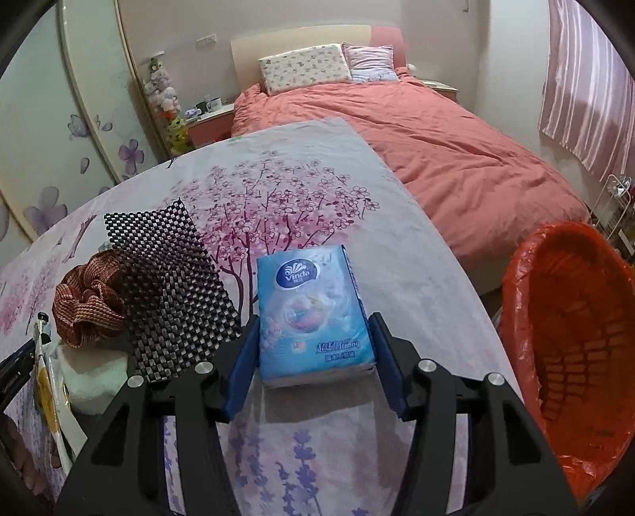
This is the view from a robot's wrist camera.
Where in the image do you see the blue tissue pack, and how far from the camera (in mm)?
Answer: <312, 314>, 110 mm
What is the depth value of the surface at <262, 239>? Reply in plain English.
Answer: Looking through the camera, the surface at <262, 239> is about 174 mm away.
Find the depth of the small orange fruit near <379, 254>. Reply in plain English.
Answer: There isn't a small orange fruit in this view.
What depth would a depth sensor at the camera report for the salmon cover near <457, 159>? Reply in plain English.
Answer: The salmon cover near <457, 159> appears at a camera distance of 705 mm.
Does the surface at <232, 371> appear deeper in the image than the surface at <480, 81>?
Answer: no
